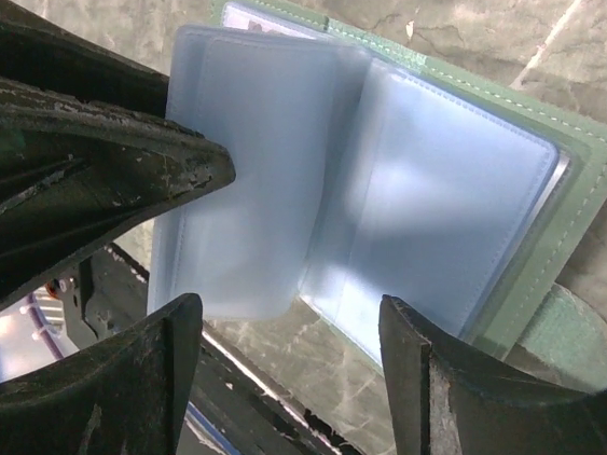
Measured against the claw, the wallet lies right.
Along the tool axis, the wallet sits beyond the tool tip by 2.6 cm.
